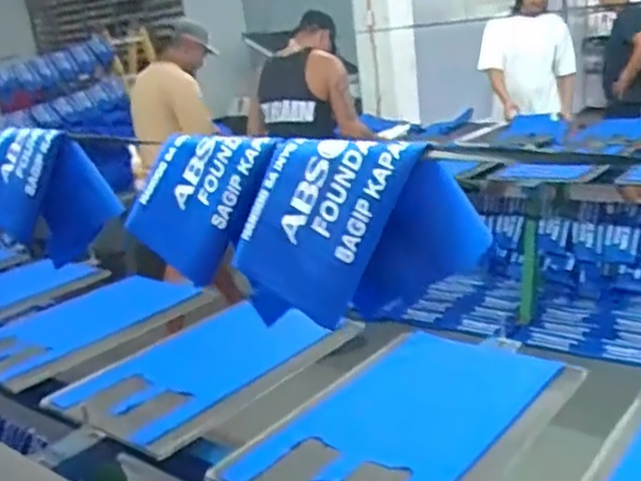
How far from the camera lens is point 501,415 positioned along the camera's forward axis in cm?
121.0

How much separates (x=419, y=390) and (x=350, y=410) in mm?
141

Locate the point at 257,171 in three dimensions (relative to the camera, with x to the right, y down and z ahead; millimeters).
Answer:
(-66, -72, 745)

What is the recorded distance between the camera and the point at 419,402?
1.291 m

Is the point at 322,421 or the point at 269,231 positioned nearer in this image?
the point at 269,231

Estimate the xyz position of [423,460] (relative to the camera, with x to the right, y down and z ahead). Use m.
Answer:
(0.162, 0.347, 1.127)

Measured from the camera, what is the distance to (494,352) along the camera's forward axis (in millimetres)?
1385

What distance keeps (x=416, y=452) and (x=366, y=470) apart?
0.098 m

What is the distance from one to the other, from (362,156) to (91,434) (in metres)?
0.891

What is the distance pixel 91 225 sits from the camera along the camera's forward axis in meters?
1.089

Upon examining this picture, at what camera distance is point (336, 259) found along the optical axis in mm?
675

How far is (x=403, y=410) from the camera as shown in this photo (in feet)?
4.186

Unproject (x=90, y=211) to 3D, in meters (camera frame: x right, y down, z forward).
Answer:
(-0.346, -0.044, 1.074)

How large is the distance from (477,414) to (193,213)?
68.2cm

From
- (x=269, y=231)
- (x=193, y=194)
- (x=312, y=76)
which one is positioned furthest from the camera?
(x=312, y=76)

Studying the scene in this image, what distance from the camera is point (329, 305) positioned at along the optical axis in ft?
2.244

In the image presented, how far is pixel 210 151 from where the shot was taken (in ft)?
2.567

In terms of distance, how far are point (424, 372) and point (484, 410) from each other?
0.176 meters

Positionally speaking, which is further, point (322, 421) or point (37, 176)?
point (322, 421)

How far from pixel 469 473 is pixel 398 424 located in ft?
0.672

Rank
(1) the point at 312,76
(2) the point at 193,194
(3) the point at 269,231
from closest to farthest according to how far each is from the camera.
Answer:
1. (3) the point at 269,231
2. (2) the point at 193,194
3. (1) the point at 312,76

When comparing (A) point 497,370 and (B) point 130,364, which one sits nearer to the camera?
(A) point 497,370

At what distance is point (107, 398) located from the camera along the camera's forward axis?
4.628 feet
